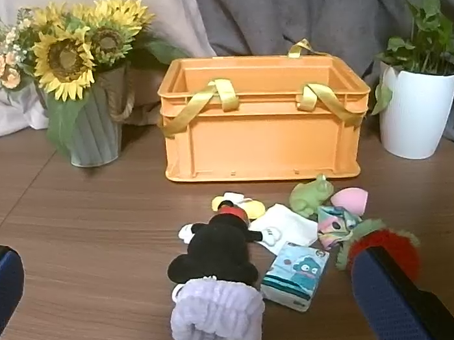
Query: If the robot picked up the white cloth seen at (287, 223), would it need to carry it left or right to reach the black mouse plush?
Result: Left
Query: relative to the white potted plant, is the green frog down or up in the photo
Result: Down
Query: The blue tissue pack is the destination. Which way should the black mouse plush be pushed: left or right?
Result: Right
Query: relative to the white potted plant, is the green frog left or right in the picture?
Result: Left
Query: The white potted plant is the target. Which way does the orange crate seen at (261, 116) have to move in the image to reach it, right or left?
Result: Right
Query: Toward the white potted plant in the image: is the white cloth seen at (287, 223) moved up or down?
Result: Up
